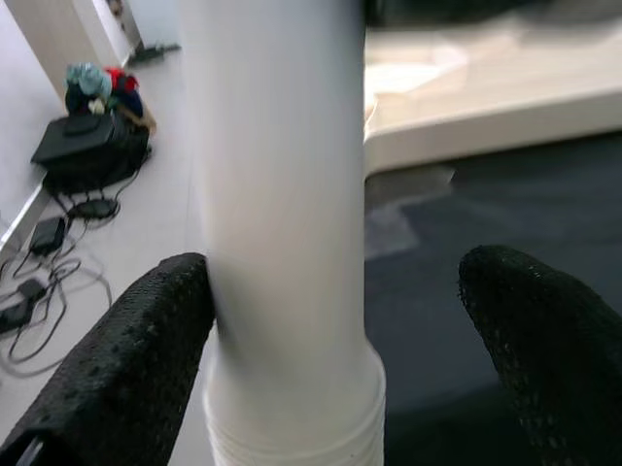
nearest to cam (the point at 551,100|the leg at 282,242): the leg at 282,242
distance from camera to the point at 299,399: 9 centimeters
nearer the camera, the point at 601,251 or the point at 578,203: the point at 601,251
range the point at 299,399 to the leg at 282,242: 4 centimeters
